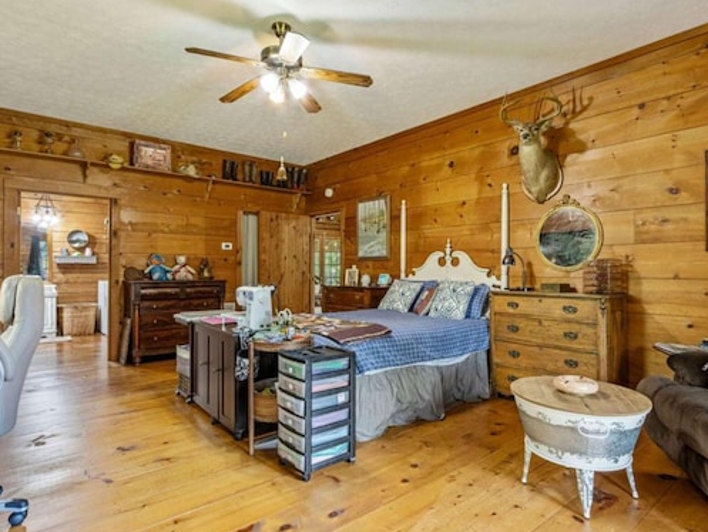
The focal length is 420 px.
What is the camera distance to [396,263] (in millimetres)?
5295

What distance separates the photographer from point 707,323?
2.81 meters

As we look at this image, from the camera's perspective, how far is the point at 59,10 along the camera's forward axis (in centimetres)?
287

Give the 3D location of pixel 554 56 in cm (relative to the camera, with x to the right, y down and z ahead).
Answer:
(159, -165, 329)

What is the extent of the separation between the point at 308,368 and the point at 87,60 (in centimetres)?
316

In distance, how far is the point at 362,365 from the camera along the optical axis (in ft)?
8.96

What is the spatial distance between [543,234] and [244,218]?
14.2 ft

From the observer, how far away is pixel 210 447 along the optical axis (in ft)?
9.02

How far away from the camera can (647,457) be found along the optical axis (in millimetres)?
2444

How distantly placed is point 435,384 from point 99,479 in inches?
85.5

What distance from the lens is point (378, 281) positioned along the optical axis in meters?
5.42

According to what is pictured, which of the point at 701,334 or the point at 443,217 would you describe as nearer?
the point at 701,334

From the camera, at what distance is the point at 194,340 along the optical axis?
3427 mm

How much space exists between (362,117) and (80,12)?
2.61 m

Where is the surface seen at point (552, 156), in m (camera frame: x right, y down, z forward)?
(1.74, -0.96, 3.64)

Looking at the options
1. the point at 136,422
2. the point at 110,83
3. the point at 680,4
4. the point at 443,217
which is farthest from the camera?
the point at 443,217

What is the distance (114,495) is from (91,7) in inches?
114

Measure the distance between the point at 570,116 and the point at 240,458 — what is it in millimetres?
3688

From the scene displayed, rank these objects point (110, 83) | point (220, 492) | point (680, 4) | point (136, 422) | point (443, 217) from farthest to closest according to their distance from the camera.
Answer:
point (443, 217), point (110, 83), point (136, 422), point (680, 4), point (220, 492)

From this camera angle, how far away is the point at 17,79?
397cm

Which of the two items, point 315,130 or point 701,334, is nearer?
point 701,334

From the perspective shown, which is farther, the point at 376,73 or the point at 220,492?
the point at 376,73

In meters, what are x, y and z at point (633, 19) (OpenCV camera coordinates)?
(1.88, -1.66, 2.78)
